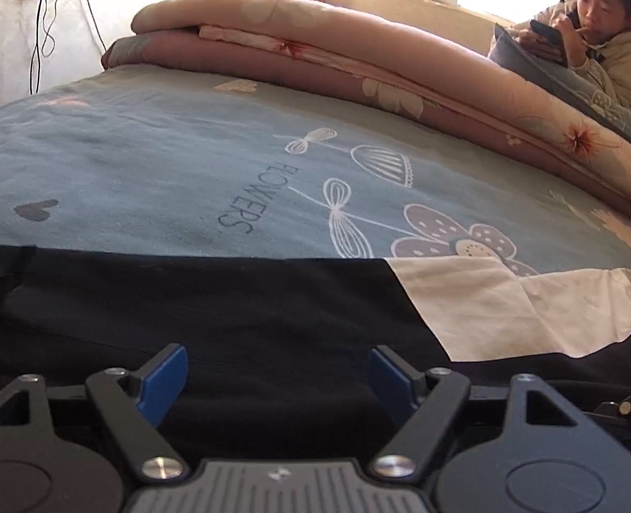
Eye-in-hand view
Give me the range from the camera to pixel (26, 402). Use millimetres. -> 69 millimetres.
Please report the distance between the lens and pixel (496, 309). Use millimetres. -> 258 millimetres.
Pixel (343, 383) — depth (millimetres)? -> 191 millimetres.
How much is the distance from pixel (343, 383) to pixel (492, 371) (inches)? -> 3.9 inches.
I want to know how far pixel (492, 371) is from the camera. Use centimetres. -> 21.9 centimetres.
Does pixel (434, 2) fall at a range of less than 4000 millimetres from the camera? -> Yes.
